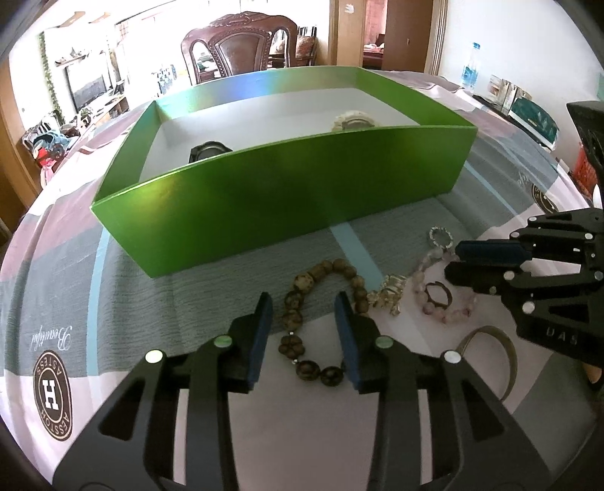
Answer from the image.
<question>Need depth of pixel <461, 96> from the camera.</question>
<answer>47.4 cm</answer>
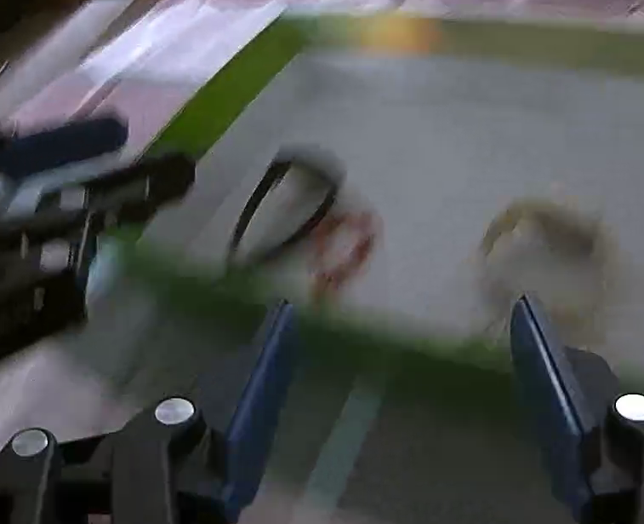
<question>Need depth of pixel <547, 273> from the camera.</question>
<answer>23.3 cm</answer>
